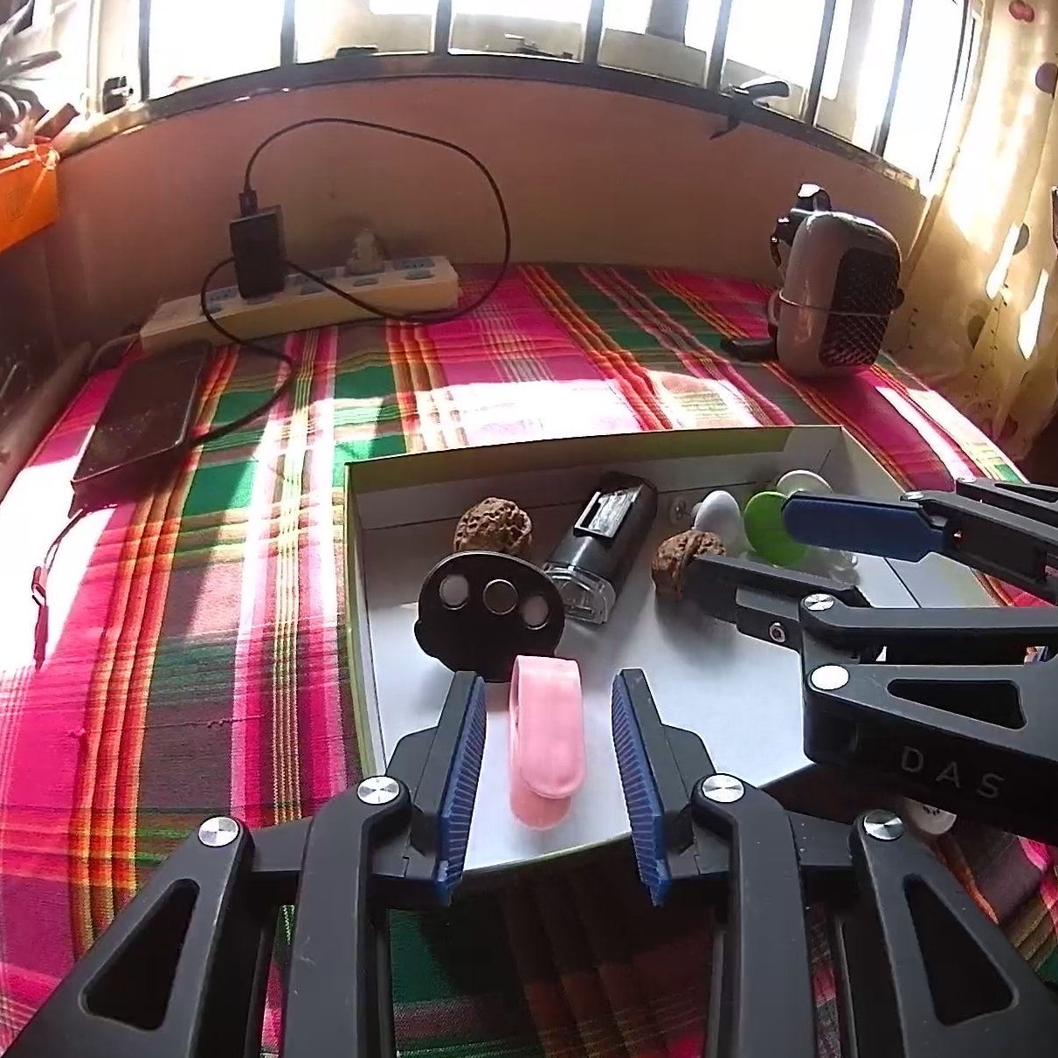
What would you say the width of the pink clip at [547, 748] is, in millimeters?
20 mm, roughly.
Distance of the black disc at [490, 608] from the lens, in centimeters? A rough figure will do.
Around 16 cm.
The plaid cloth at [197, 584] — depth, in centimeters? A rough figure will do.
It's 19 cm away.
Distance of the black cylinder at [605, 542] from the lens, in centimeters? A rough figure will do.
It's 19 cm away.
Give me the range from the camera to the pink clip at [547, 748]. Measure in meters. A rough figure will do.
0.13 m from the camera.
